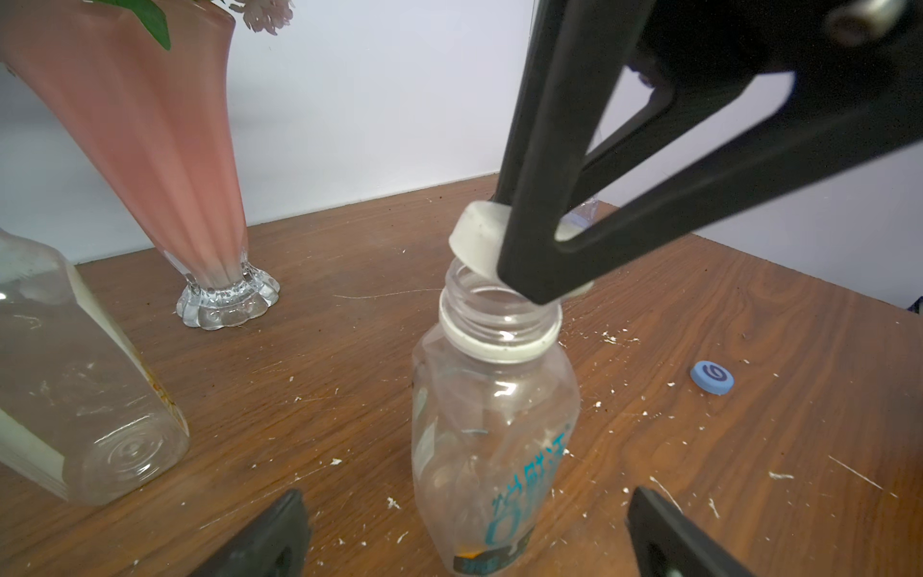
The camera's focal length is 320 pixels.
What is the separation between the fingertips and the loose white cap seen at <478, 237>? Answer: My estimate: 70 mm.
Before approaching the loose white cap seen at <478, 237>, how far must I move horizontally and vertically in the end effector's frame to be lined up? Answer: You'd move 4 mm right and 66 mm up.
